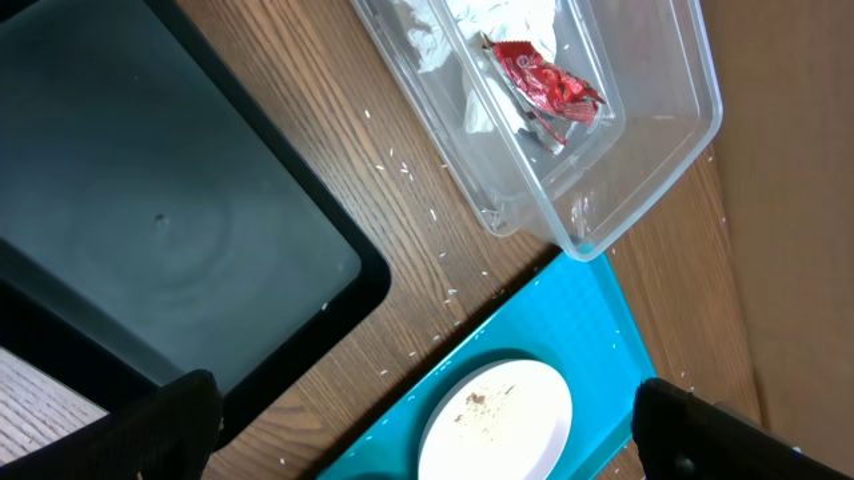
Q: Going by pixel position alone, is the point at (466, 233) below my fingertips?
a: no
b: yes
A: a: no
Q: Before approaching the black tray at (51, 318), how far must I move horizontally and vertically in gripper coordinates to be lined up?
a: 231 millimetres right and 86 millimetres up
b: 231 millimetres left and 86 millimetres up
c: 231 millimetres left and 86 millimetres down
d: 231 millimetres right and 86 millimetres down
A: c: 231 millimetres left and 86 millimetres down
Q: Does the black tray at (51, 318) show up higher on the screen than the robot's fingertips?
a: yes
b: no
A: a: yes
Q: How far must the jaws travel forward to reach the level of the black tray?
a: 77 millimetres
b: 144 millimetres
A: b: 144 millimetres
